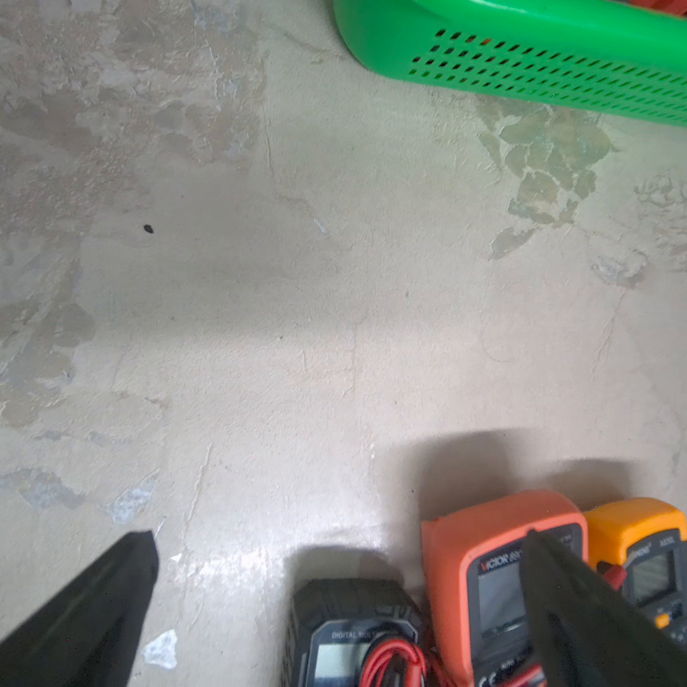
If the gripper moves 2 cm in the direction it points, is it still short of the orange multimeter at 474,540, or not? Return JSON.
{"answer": true}
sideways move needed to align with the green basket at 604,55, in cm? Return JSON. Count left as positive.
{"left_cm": -10.2}
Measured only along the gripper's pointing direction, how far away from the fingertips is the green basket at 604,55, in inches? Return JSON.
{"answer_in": 4.6}
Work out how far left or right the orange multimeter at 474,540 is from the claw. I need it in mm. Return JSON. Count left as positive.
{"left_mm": -59}
